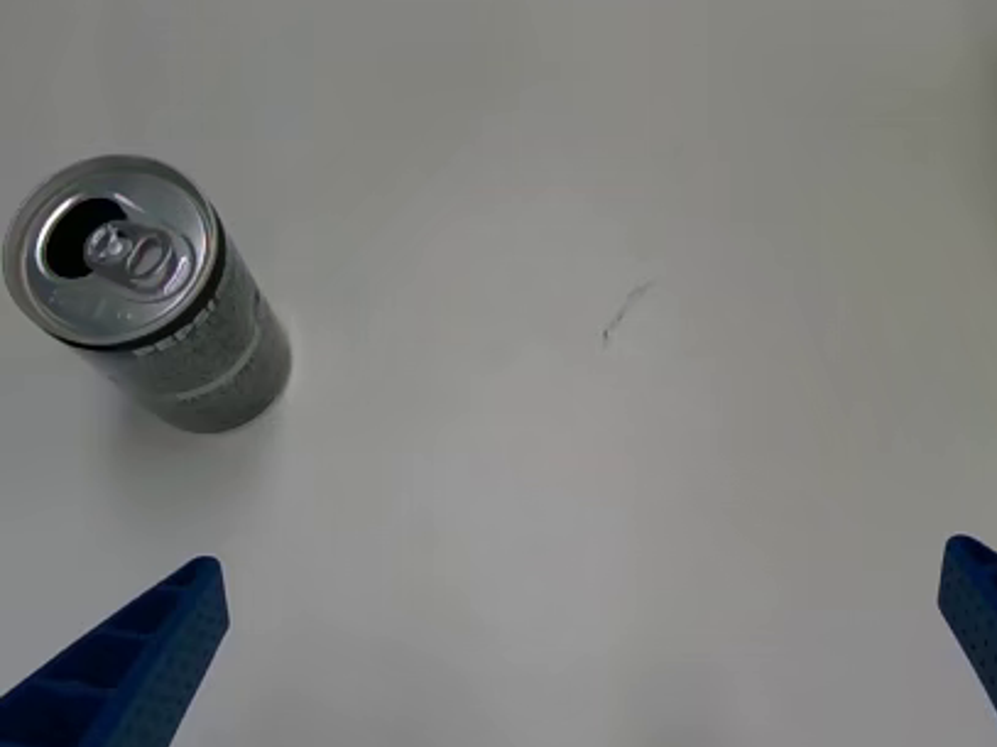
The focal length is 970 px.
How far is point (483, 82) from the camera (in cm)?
38.8
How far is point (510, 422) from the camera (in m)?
0.339
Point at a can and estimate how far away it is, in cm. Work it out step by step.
Pixel: (140, 273)
Edge pixels: (98, 369), (217, 213)
Size in pixels = sqrt((217 - 98)**2 + (369 - 213)**2) = 196 px
Real size ~ 5.0 cm
Depth = focal length * real size / size in pixels = 970 * 5.0 / 196 = 24.7 cm
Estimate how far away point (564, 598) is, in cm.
32.0
